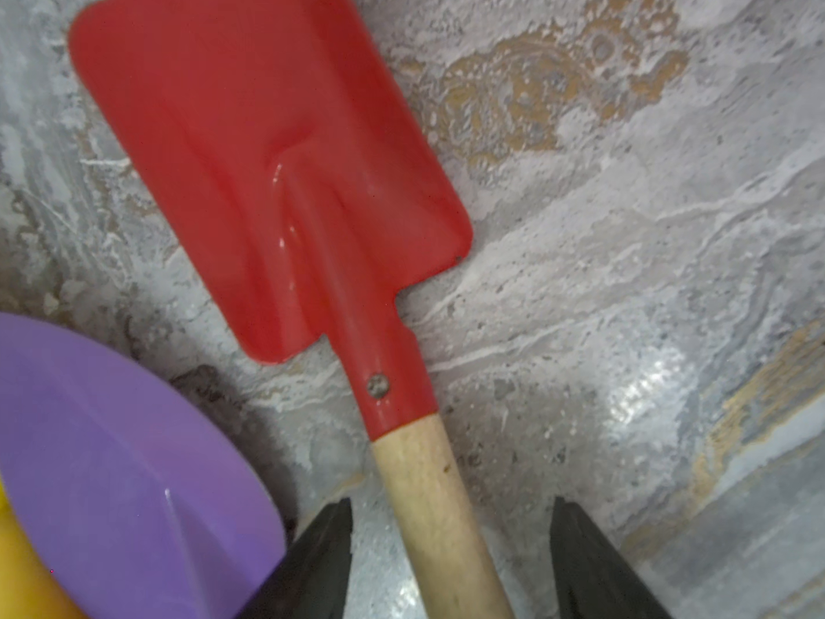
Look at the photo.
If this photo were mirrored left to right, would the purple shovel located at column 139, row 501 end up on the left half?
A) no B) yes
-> A)
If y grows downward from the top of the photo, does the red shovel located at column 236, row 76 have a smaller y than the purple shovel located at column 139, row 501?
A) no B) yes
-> B)
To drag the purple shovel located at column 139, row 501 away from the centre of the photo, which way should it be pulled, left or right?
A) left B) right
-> A)
